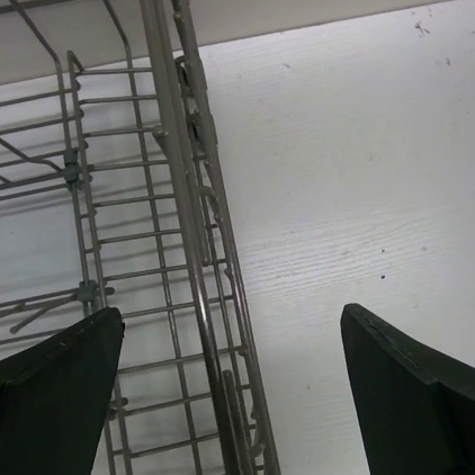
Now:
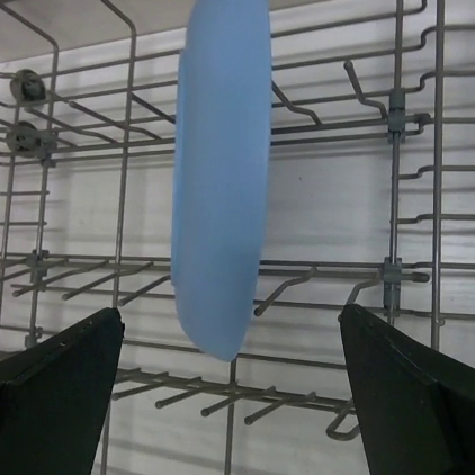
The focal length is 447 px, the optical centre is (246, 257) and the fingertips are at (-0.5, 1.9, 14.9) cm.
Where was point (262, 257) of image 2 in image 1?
out of view
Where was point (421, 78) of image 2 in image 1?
[81, 138]
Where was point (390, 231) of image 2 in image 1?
[80, 260]
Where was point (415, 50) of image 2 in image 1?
[78, 118]
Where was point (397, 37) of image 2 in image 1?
[63, 110]
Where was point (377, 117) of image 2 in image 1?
[53, 172]
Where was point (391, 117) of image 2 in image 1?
[65, 171]
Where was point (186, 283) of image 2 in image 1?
out of view
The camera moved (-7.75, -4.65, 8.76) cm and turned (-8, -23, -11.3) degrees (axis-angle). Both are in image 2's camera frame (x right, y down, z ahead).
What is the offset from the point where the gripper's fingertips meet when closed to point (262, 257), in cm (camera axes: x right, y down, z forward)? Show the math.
Match in image 1: out of view, so can't triangulate
Estimated depth ≈ 35.0 cm
Right of the camera = (x - centre x) · depth / focal length = (262 - 246) · 35.0 / 447 = 1.3 cm
Down from the camera = (y - centre y) · depth / focal length = (257 - 257) · 35.0 / 447 = 0.0 cm
Offset = (right, down, depth) - fingertips = (1.3, 0.0, 35.0) - (-0.5, 1.9, 14.9) = (1.8, -1.9, 20.1) cm
Would the fingertips close on that exact spot? no
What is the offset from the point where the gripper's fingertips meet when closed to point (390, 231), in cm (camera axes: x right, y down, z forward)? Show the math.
Match in image 1: (80, 260)
Lens distortion: small
Corrected for the turn = (80, 260) rotated by (8, 23, 11.3) degrees = (273, 185)
Shift in x = 273 - 390 = -117 px
Pixels from centre = 273 - 246 = 27 px
Depth = (focal length · move right - pixels from centre · move ahead) / shift = (447 · (-7.75) - 27 · 8.76) / (-117) = (-3464.25 - 236.52) / (-117) = -3700.77 / (-117) = 31.6 cm
Right of the camera = (x - centre x) · depth / focal length = (390 - 246) · 31.6 / 447 = 10.2 cm
Down from the camera = (y - centre y) · depth / focal length = (231 - 257) · 31.6 / 447 = -1.8 cm
Offset = (right, down, depth) - fingertips = (10.2, -1.8, 31.6) - (-0.5, 1.9, 14.9) = (10.7, -3.7, 16.7) cm
Would the fingertips close on that exact spot? no
